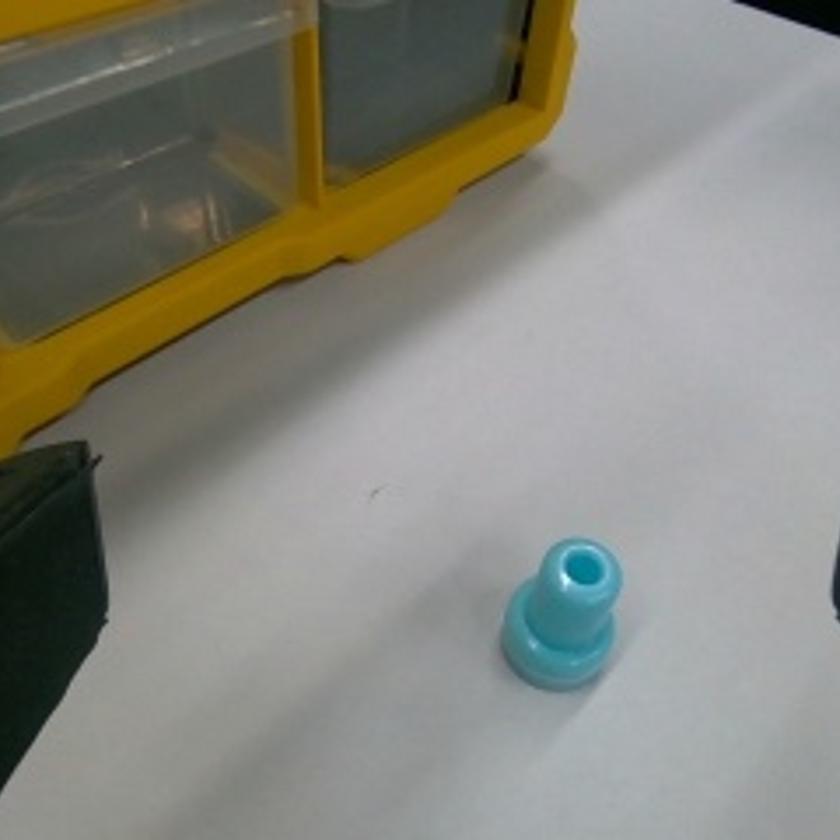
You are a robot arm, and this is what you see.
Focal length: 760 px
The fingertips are 9 centimetres off the table.
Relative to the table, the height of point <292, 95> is 7 centimetres.
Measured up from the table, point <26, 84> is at 10 centimetres.
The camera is 18 centimetres above the table.
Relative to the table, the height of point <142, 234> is 4 centimetres.
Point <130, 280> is 3 centimetres above the table.
